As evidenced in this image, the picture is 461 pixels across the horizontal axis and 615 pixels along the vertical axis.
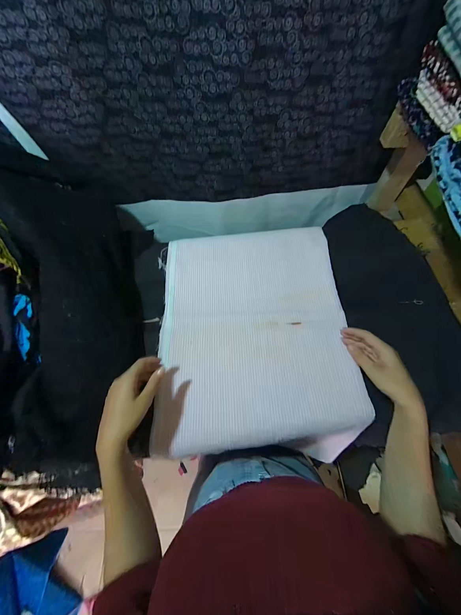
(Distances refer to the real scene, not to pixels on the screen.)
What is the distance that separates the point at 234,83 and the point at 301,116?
6.56 inches

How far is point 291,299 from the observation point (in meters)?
0.526

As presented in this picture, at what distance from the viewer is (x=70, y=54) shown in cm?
41.9

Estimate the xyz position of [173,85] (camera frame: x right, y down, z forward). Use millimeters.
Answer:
(-113, -444, 463)

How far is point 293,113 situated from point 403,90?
202 mm

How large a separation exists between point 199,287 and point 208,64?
0.428 metres

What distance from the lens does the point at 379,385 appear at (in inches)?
14.10

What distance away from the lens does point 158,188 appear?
0.667 m

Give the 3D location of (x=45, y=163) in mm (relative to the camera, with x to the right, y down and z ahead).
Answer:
(-463, -361, 578)

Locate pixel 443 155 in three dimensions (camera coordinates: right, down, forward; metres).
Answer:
(0.307, -0.220, 0.334)

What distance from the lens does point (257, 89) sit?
0.474m

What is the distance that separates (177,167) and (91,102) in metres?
0.206

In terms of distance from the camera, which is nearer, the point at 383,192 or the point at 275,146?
the point at 275,146

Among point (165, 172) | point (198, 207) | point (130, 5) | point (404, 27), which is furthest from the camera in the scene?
point (198, 207)

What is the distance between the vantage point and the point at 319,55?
1.438ft

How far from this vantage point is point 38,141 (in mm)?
543

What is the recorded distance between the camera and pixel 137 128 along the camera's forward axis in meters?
0.535

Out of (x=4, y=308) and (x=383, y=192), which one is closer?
(x=4, y=308)

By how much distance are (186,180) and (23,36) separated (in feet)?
1.174

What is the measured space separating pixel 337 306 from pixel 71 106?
0.697m

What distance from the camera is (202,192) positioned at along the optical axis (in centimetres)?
67.6

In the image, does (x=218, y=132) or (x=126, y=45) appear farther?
(x=218, y=132)

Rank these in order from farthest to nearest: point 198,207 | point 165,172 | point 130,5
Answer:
point 198,207
point 165,172
point 130,5
